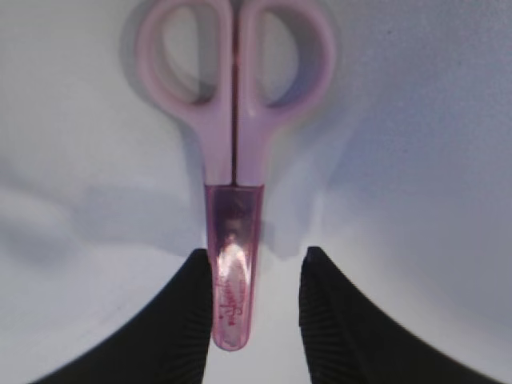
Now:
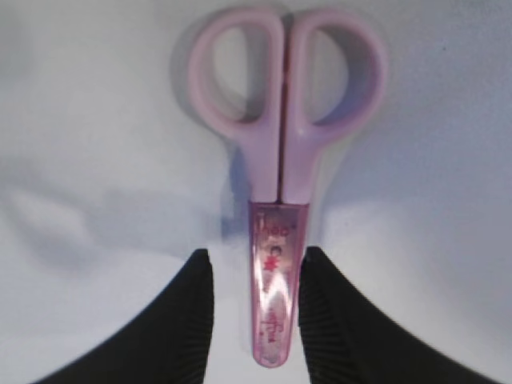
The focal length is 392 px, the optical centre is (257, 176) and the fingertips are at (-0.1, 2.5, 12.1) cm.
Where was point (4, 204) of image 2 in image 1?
out of view
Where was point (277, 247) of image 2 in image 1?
[234, 230]
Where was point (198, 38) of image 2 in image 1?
[145, 19]
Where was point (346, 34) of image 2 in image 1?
[294, 16]
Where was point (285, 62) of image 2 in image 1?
[234, 43]
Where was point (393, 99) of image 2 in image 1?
[341, 83]
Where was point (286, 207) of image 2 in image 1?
[241, 190]
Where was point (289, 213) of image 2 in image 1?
[244, 195]
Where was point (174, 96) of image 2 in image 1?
[126, 78]
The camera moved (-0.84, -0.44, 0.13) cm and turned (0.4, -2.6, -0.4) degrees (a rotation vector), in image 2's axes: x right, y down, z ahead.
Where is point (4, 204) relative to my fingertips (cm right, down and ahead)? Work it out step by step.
Match in image 1: out of view, so can't triangulate
Estimated depth ≈ 13.0 cm
Right of the camera = (x - centre x) * depth / focal length = (4 - 257) * 13.0 / 392 = -8.4 cm
Down from the camera = (y - centre y) * depth / focal length = (204 - 176) * 13.0 / 392 = 0.9 cm
From the fingertips = (right, down, depth) - fingertips = (-8.4, 0.9, 13.0) - (-0.1, 2.5, 12.1) = (-8.3, -1.6, 0.9) cm
Is that point where the fingertips would close? no
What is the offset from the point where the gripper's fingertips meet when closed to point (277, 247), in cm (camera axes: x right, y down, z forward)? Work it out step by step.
Match in image 1: (234, 230)
Lens distortion: small
Corrected for the turn = (234, 230) rotated by (-0.4, 2.6, 0.4) degrees = (251, 233)
Disparity in x = 251 - 277 = -26 px
Pixels from centre = 251 - 257 = -6 px
Depth = (focal length * move right - pixels from centre * move ahead) / disparity = (392 * (-0.84) - (-6) * 0.13) / (-26) = (-329.28 - (-0.78)) / (-26) = -328.5 / (-26) = 12.6 cm
Right of the camera = (x - centre x) * depth / focal length = (277 - 257) * 12.6 / 392 = 0.6 cm
Down from the camera = (y - centre y) * depth / focal length = (247 - 176) * 12.6 / 392 = 2.3 cm
From the fingertips = (right, down, depth) - fingertips = (0.6, 2.3, 12.6) - (-0.1, 2.5, 12.1) = (0.7, -0.2, 0.5) cm
Is that point where the fingertips would close? maybe
